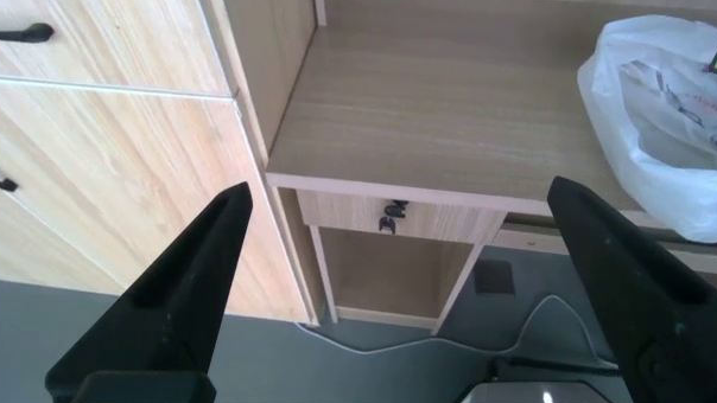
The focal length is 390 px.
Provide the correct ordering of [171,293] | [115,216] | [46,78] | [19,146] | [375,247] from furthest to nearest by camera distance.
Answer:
[375,247] > [115,216] > [19,146] > [46,78] > [171,293]

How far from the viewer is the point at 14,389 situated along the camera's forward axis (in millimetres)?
1036

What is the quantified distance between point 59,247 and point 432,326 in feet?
2.910

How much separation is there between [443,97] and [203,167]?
349mm

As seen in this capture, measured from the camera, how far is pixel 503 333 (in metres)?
1.071

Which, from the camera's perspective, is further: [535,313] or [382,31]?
[535,313]

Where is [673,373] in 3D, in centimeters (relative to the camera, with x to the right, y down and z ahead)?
(6.3, 3.5, 7.6)

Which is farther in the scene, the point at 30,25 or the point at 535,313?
the point at 535,313

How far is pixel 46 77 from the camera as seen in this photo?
1.358 feet

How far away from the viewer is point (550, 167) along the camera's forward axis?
0.498 meters

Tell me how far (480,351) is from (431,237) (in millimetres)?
612

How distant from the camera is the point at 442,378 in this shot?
1011 mm

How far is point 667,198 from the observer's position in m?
0.399

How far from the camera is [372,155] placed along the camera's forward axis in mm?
508

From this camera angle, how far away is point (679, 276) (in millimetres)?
86

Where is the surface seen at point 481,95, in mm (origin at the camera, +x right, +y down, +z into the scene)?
(181, -156, 577)

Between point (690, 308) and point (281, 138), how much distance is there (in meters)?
0.490

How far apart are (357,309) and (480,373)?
1.209 feet

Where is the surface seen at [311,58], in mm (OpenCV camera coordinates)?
(-74, -226, 623)

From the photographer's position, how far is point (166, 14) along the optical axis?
0.335 meters

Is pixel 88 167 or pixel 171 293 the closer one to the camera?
pixel 171 293

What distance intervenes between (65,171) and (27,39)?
0.256 meters

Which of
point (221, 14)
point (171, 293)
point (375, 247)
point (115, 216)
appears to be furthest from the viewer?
point (375, 247)
